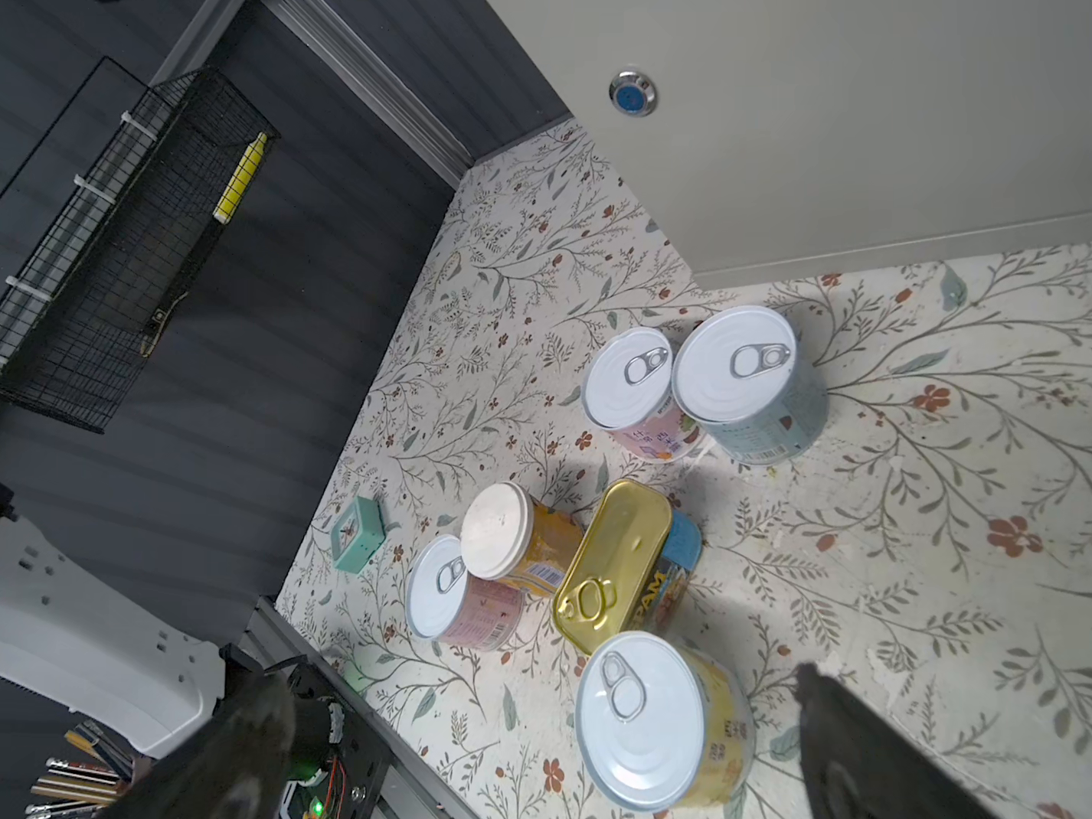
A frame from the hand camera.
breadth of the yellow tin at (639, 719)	4 inches
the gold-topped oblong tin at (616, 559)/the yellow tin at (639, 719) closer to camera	The yellow tin
